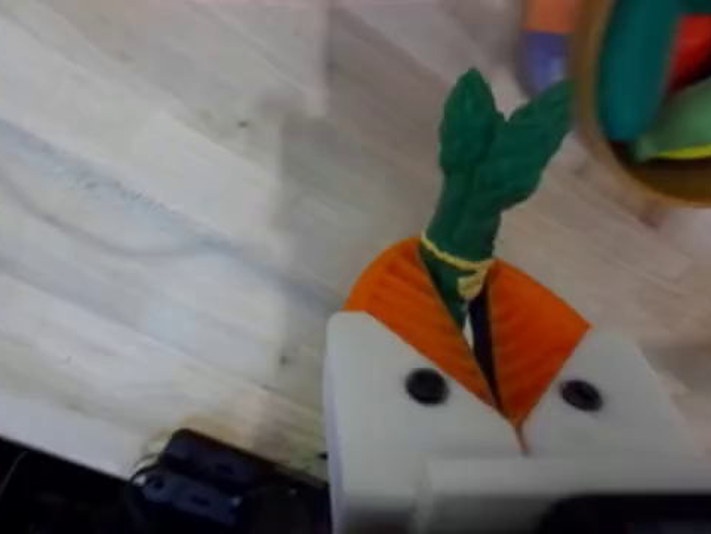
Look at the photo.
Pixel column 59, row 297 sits 12.7 in from the camera.
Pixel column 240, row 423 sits 14.6 in from the camera.
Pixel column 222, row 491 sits 14.6 in from the camera.
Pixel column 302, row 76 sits 11.5 in from the camera.
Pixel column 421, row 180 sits 12.6 in from the camera.
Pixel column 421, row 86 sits 11.8 in from the camera.
